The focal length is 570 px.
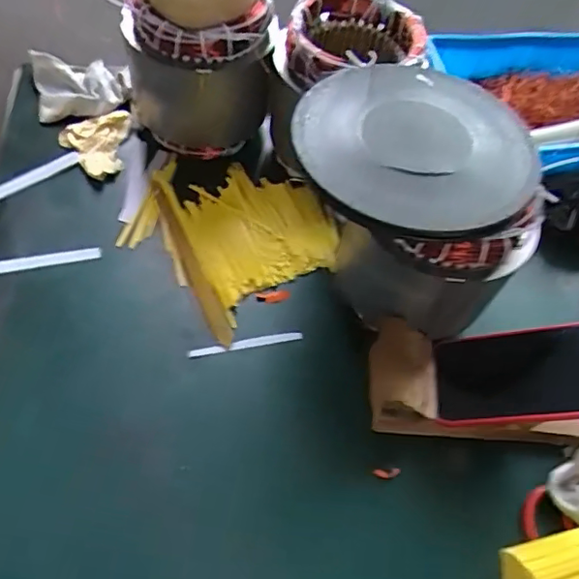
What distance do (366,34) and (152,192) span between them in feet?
0.964

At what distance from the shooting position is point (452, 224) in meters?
0.410

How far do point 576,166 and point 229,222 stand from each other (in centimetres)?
39.8

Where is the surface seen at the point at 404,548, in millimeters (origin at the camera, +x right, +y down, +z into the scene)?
(93, 211, 467)

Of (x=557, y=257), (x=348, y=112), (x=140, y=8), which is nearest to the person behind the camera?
(x=348, y=112)

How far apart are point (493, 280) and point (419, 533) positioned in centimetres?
21.7

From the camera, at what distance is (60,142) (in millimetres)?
642

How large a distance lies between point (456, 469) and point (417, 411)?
0.073 metres

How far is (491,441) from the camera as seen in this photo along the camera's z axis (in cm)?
52.1

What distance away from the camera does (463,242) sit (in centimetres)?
43.2

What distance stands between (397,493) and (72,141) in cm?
49.8

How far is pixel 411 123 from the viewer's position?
1.577 ft

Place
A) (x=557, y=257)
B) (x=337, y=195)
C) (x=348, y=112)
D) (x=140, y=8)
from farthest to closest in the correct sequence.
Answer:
(x=557, y=257), (x=140, y=8), (x=348, y=112), (x=337, y=195)

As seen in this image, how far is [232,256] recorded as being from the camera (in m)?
0.584

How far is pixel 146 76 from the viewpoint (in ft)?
1.990

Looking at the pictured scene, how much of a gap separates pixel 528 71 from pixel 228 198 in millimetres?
449

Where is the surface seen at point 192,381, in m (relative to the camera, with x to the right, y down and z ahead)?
(-0.089, 0.085, 0.526)

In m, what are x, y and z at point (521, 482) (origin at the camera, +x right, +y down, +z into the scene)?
(0.203, 0.169, 0.504)

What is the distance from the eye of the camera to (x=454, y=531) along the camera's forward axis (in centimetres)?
47.6

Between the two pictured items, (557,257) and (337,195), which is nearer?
(337,195)

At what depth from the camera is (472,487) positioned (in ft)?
1.635

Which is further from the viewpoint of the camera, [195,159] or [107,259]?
[195,159]

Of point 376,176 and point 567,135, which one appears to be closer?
point 376,176
